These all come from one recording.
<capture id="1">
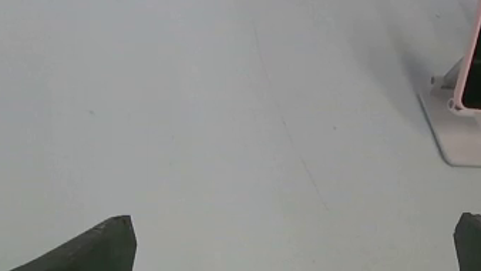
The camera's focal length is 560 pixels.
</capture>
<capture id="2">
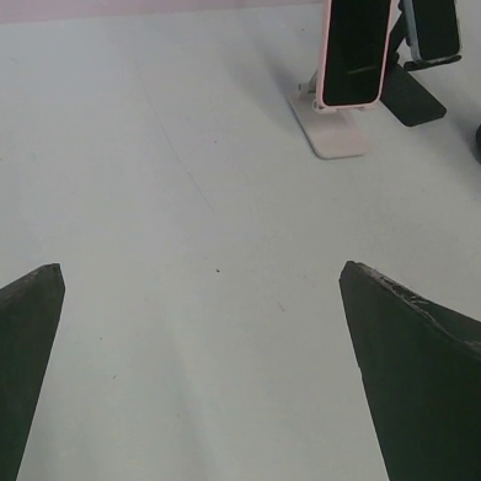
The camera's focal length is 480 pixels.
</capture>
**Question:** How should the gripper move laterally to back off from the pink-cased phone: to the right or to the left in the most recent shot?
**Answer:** Left.

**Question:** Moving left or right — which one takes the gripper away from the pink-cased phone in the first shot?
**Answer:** Left.

